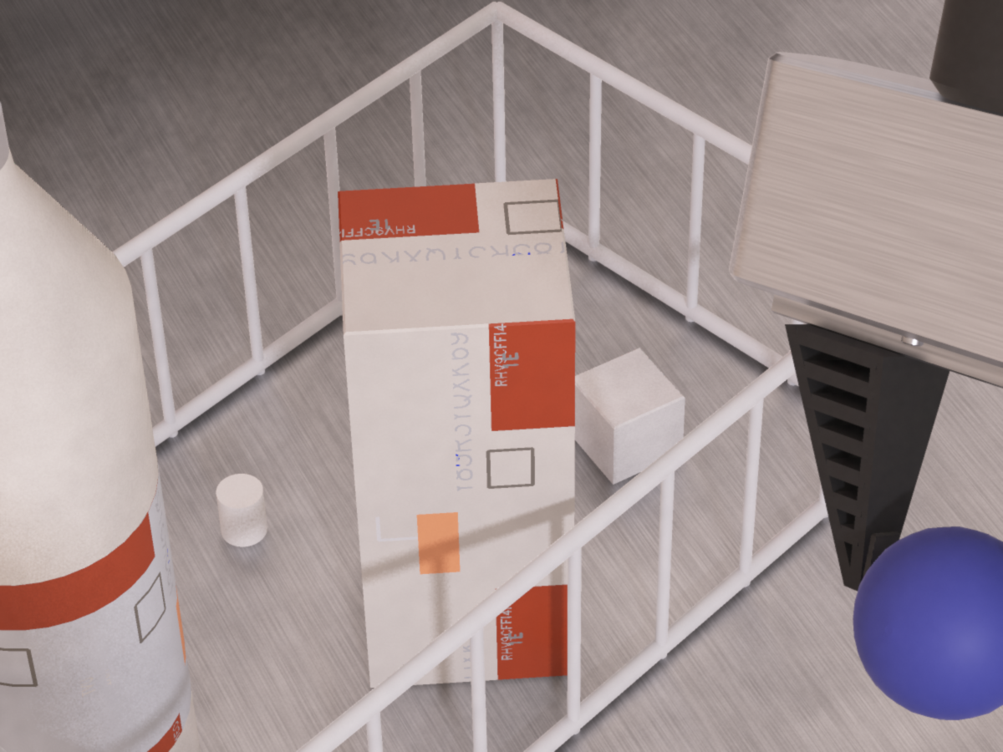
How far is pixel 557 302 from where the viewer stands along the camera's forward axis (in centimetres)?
92.6

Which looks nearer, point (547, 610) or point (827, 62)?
point (827, 62)

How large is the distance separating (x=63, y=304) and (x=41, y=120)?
1.541 feet

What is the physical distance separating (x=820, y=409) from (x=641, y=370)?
0.484 meters

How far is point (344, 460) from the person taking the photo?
1.131m

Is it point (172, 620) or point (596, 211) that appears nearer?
point (172, 620)

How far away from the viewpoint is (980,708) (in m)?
0.612

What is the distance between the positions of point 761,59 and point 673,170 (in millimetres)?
90

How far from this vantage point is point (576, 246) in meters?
1.213

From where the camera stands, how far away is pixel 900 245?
0.612 m

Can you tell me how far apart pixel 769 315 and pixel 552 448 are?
0.249m

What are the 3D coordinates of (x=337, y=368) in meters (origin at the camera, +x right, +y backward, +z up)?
(-0.068, -1.168, 0.003)

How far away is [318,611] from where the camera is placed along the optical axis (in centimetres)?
107.6

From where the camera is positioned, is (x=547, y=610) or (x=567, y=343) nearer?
(x=567, y=343)

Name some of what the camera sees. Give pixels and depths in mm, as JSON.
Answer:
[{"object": "ball", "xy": [935, 622], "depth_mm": 602}, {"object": "cube", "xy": [627, 414], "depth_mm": 1101}]

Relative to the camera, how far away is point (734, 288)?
1199mm

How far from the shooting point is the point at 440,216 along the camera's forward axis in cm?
95.7

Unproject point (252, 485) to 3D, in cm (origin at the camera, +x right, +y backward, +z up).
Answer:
(-9.7, -109.2, -4.2)
